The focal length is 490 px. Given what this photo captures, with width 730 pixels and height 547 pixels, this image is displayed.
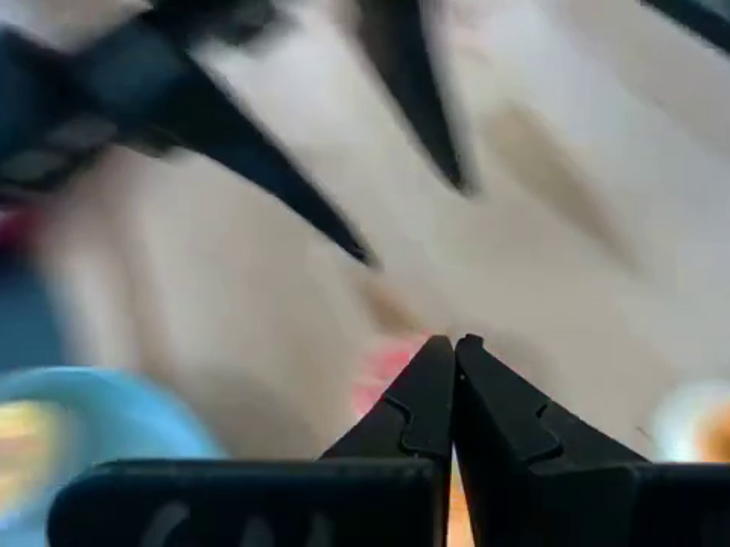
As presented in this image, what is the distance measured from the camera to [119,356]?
23.8 cm

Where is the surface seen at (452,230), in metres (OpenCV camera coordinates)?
(0.041, -0.020, 0.227)

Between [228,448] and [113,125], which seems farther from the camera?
[228,448]

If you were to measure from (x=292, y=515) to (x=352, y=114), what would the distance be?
26.9cm

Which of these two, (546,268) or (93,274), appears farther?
(93,274)

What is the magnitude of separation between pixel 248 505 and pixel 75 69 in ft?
0.427

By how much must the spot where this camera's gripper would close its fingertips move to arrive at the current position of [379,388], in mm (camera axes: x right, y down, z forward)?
(-15, 26, 91)

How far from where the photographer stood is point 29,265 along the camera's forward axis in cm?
28.2

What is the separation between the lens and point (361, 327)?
0.704ft

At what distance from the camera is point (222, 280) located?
0.805ft

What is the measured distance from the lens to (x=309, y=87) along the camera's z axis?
304mm

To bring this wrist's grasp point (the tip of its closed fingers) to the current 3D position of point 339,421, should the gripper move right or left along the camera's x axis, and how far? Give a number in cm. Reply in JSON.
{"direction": "left", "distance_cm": 3.0}

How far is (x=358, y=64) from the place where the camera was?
304 millimetres

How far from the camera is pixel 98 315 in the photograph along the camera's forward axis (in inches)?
9.97

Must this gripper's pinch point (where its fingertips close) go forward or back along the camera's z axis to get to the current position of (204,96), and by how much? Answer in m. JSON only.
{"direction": "forward", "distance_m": 0.033}

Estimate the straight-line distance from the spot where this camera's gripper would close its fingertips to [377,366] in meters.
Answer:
0.098

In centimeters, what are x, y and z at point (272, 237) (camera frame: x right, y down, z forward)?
(-4.5, -1.8, 25.1)

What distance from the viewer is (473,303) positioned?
0.678ft

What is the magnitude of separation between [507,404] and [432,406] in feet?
0.037

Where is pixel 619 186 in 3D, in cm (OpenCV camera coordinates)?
(11.8, -4.1, 21.7)

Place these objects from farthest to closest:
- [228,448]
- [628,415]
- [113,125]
1. [228,448]
2. [628,415]
3. [113,125]

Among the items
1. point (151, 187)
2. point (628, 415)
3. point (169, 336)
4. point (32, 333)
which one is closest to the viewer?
point (628, 415)

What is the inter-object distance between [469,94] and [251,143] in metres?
0.164

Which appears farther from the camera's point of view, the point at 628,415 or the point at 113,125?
the point at 628,415

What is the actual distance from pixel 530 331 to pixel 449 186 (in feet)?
0.279

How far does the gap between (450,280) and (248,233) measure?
10.7 centimetres

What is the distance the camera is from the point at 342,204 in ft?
0.824
